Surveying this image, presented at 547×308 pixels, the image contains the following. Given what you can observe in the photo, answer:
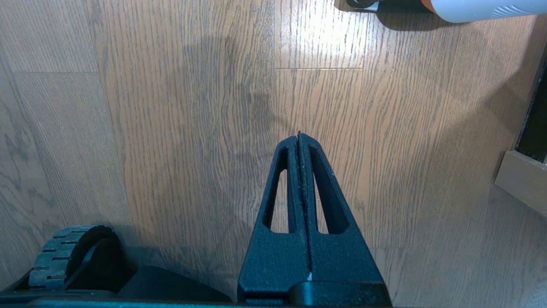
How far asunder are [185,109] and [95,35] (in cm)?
15.4

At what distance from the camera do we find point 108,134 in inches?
17.02

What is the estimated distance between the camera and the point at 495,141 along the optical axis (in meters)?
0.444

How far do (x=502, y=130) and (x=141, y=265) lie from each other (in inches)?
26.26

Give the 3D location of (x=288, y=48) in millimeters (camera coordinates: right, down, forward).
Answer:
(21, -148, 389)

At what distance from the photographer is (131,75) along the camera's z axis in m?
0.401

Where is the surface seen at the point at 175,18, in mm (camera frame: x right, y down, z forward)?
(-133, -183, 375)

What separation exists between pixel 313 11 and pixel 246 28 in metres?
0.093

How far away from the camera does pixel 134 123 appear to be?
0.425 meters

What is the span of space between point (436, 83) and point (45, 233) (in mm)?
706

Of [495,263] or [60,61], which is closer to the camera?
[60,61]

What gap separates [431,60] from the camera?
15.67 inches

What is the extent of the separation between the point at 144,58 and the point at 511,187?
0.581m

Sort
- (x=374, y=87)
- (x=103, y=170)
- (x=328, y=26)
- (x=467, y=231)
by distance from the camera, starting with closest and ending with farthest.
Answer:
(x=328, y=26), (x=374, y=87), (x=103, y=170), (x=467, y=231)

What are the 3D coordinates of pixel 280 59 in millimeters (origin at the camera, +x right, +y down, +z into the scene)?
(9, -133, 394)

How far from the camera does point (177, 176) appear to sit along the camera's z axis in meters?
0.456

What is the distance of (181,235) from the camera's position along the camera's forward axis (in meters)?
0.496

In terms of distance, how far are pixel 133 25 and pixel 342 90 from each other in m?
0.306

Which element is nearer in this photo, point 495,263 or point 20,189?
point 20,189

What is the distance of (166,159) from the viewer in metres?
0.446

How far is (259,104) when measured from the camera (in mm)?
415

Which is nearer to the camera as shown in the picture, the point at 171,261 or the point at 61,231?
the point at 61,231

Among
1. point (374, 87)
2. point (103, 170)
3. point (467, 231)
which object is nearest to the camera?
point (374, 87)
